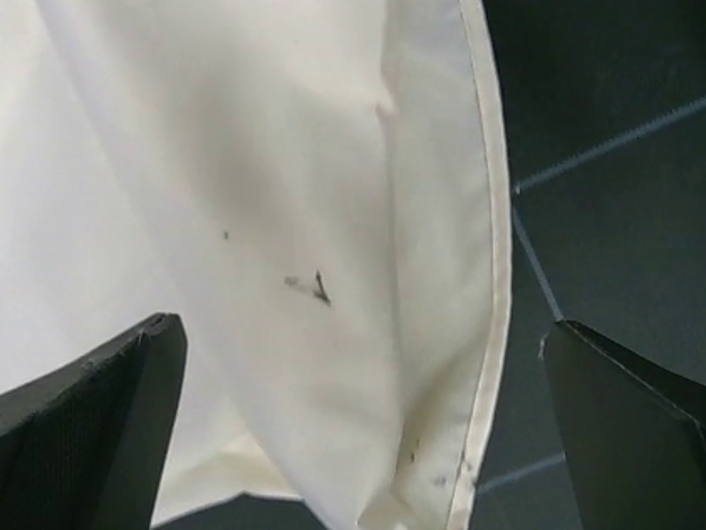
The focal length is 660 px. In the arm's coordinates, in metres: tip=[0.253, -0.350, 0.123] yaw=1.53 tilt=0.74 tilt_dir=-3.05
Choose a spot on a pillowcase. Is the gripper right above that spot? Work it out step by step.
Pillowcase: pixel (346, 232)
Going straight down, the gripper lands at: (395, 272)
Offset right in the image ≈ -0.017 m
Offset up in the image ≈ 0.013 m
Image right, in the arm's axes = (cos(yaw), sin(yaw)) = (cos(1.53), sin(1.53)) = (0.041, 0.999)
Image up, in the arm's axes = (-sin(yaw), cos(yaw)) = (-0.999, 0.041)
Move = offset right × image right + offset up × image up = -0.017 × (0.041, 0.999) + 0.013 × (-0.999, 0.041) = (-0.014, -0.016) m
Goal = tip + move = (0.253, -0.350) + (-0.014, -0.016) = (0.239, -0.366) m
Length of the move = √((-0.014)² + (-0.016)²) = 0.021 m
Lined up (within 0.02 m)? 0.021 ≥ 0.02, so no
